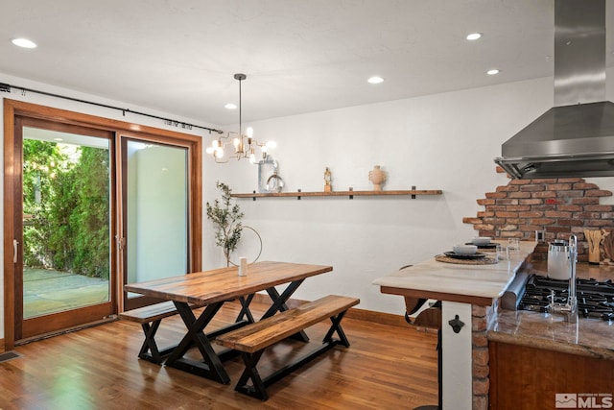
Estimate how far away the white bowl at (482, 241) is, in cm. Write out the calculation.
Edges: (470, 242), (491, 240)
Real span: about 16.0 cm
Apparent span = sqrt((491 - 470)^2 + (242 - 240)^2) = 21 px
Focal length: about 390 px
Depth = focal length * real span / apparent span = 390 * 16.0 / 21 = 297.1 cm
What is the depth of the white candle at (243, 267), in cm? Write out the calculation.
Edges: (243, 256), (242, 276)
Real span: about 17.1 cm
Apparent span = sqrt((243 - 242)^2 + (276 - 256)^2) = 20 px
Depth = focal length * real span / apparent span = 390 * 17.1 / 20 = 333.5 cm
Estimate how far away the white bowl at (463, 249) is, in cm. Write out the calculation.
Edges: (452, 250), (477, 250)
Real span: about 15.2 cm
Apparent span = 477 - 452 = 25 px
Depth = focal length * real span / apparent span = 390 * 15.2 / 25 = 237.1 cm
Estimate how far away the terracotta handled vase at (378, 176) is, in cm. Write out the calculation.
Edges: (377, 165), (377, 191)
Real span: about 29.7 cm
Apparent span = 191 - 165 = 26 px
Depth = focal length * real span / apparent span = 390 * 29.7 / 26 = 445.5 cm
